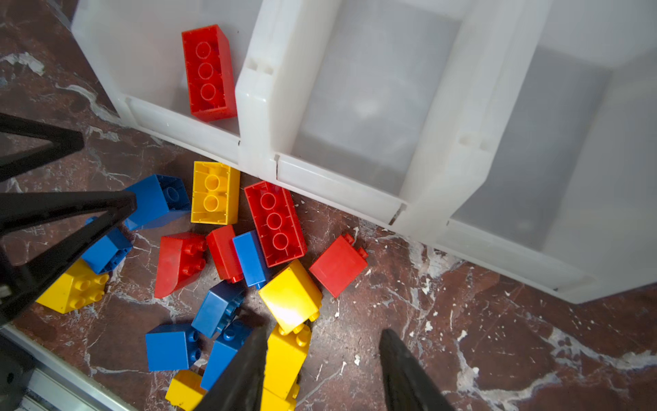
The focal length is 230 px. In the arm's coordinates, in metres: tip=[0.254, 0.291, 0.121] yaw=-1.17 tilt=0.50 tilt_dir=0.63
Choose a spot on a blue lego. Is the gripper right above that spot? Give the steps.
Blue lego: pixel (172, 346)
Where the gripper would land: (331, 274)
Error right in the image ≈ -0.141 m
Error up in the image ≈ -0.063 m
Image right, in the arm's axes = (cos(yaw), sin(yaw)) = (cos(-1.17), sin(-1.17)) = (0.390, -0.921)
Image up, in the arm's axes = (-sin(yaw), cos(yaw)) = (0.921, 0.390)
Move = error right × image right + error up × image up = -0.141 × (0.390, -0.921) + (-0.063) × (0.921, 0.390) = (-0.113, 0.105) m
Target = tip + move = (0.254, 0.291) + (-0.113, 0.105) = (0.141, 0.396) m
Distance to move = √((-0.113)² + 0.105²) = 0.154 m
Lined up (within 0.02 m)? 0.154 ≥ 0.02, so no
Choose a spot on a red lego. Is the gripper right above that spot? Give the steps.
Red lego: pixel (206, 47)
Where the gripper would land: (331, 274)
Error right in the image ≈ -0.103 m
Error up in the image ≈ 0.175 m
Image right, in the arm's axes = (cos(yaw), sin(yaw)) = (cos(-1.17), sin(-1.17)) = (0.390, -0.921)
Image up, in the arm's axes = (-sin(yaw), cos(yaw)) = (0.921, 0.390)
Move = error right × image right + error up × image up = -0.103 × (0.390, -0.921) + 0.175 × (0.921, 0.390) = (0.121, 0.163) m
Target = tip + move = (0.254, 0.291) + (0.121, 0.163) = (0.375, 0.454) m
Distance to move = √(0.121² + 0.163²) = 0.203 m
Lined up (within 0.02 m)? 0.203 ≥ 0.02, so no
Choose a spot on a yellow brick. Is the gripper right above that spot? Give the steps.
Yellow brick: pixel (215, 196)
Where the gripper would land: (331, 274)
Error right in the image ≈ -0.095 m
Error up in the image ≈ 0.060 m
Image right, in the arm's axes = (cos(yaw), sin(yaw)) = (cos(-1.17), sin(-1.17)) = (0.390, -0.921)
Image up, in the arm's axes = (-sin(yaw), cos(yaw)) = (0.921, 0.390)
Move = error right × image right + error up × image up = -0.095 × (0.390, -0.921) + 0.060 × (0.921, 0.390) = (0.018, 0.111) m
Target = tip + move = (0.254, 0.291) + (0.018, 0.111) = (0.272, 0.402) m
Distance to move = √(0.018² + 0.111²) = 0.112 m
Lined up (within 0.02 m)? 0.112 ≥ 0.02, so no
